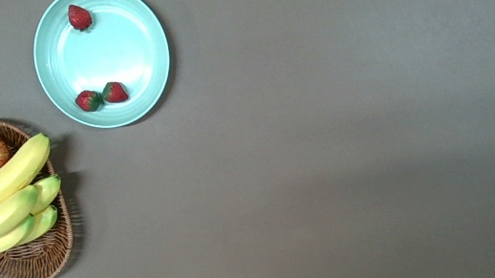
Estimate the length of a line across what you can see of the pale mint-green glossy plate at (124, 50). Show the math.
Physical size ≈ 19.5 cm
Opposite edges: (40, 80), (163, 31)
Apparent size = √((163 − 40)² + (80 − 31)²) = 132 px
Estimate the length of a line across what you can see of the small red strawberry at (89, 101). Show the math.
Physical size ≈ 3.7 cm
Opposite edges: (75, 101), (101, 101)
Apparent size = 101 − 75 = 26 px
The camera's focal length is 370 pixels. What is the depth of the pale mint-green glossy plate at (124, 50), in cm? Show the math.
Depth = focal length × physical size ÷ apparent size = 370 × 19.5 ÷ 132 = 54.7 cm
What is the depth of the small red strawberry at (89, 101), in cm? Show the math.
Depth = focal length × physical size ÷ apparent size = 370 × 3.7 ÷ 26 = 52.7 cm
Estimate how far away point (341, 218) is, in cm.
60.2
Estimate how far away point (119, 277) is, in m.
0.636
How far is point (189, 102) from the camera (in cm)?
56.7
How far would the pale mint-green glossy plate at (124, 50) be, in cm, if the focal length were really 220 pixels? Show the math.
Depth = focal length × physical size ÷ apparent size = 220 × 19.5 ÷ 132 = 32.5 cm
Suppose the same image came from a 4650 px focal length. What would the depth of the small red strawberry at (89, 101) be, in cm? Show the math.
Depth = focal length × physical size ÷ apparent size = 4650 × 3.7 ÷ 26 = 661.7 cm
